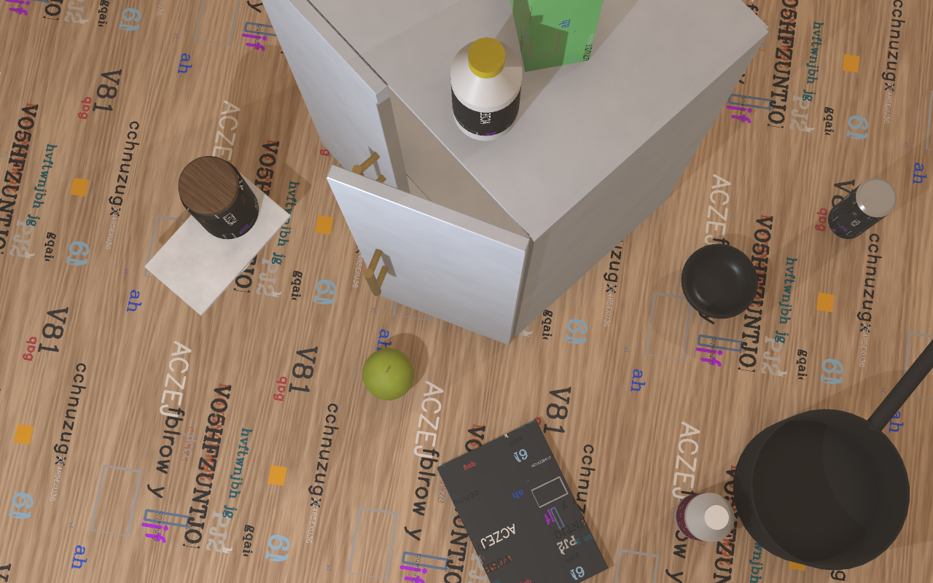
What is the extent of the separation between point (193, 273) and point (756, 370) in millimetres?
777

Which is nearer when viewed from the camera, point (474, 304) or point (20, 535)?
point (474, 304)

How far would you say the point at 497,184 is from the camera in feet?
3.50

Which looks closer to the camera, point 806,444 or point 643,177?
point 643,177

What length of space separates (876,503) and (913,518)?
56mm

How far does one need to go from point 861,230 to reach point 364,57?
32.64 inches

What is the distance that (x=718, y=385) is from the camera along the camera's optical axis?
64.27 inches

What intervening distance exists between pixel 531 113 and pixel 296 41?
0.29 m

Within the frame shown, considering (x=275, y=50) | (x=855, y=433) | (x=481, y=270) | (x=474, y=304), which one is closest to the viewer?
(x=481, y=270)

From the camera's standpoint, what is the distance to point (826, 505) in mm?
1598

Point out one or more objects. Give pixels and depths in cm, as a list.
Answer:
- bottle (485, 89): 97.2 cm
- jar (218, 197): 147.4 cm

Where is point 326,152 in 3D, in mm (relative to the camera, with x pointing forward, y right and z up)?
(1698, -199, 198)

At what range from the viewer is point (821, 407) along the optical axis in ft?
5.33

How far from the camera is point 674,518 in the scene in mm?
1599

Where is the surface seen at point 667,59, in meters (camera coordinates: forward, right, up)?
(1.087, 0.183, 0.212)

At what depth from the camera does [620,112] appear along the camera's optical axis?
1.08 metres

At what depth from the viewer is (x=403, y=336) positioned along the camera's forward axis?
164.9 centimetres

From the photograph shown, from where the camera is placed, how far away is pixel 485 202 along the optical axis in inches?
53.93
